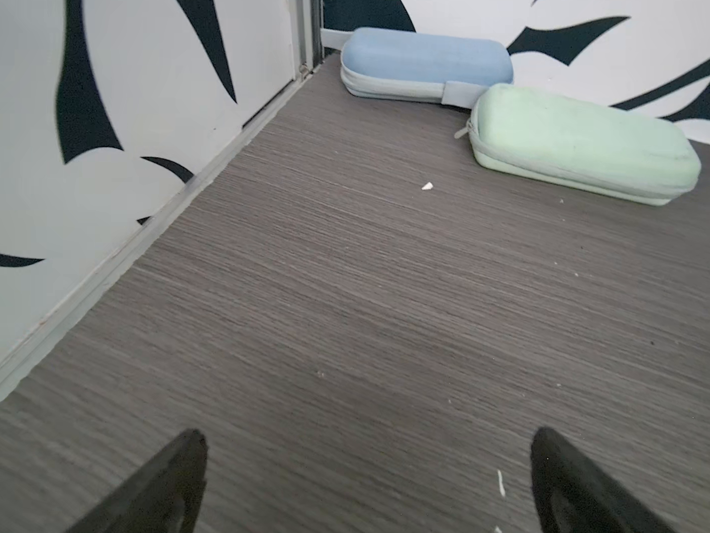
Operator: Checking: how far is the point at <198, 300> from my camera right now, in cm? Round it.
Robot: ~21 centimeters.
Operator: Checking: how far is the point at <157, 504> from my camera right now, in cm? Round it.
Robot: ~8 centimeters.
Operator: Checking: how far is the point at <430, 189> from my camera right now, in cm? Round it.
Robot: ~29 centimeters.
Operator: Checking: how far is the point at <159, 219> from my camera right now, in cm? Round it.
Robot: ~30 centimeters.
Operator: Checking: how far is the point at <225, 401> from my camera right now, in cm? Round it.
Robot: ~18 centimeters.
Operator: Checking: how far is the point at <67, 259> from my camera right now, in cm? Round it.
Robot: ~25 centimeters.
